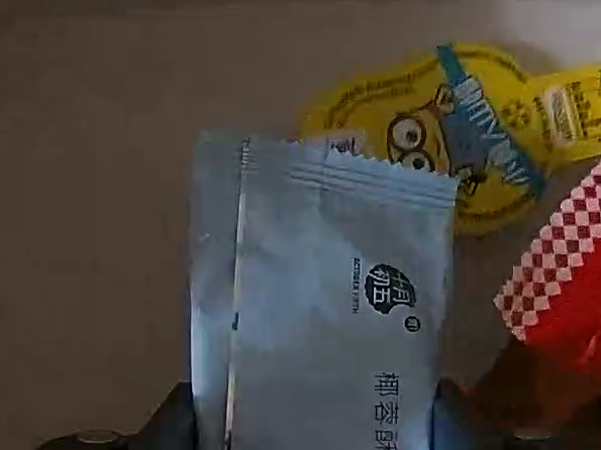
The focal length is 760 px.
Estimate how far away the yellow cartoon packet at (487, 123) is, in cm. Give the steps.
True size ≈ 5.2 cm
Endpoints: (485, 232), (490, 47)
Size in pixels = √((490 - 485)² + (232 - 47)²) = 185 px
Distance = focal length × true size / size in pixels = 760 × 5.2 / 185 = 21.4 cm
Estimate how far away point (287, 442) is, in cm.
13.3
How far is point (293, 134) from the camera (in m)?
0.207
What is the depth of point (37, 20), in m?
0.198
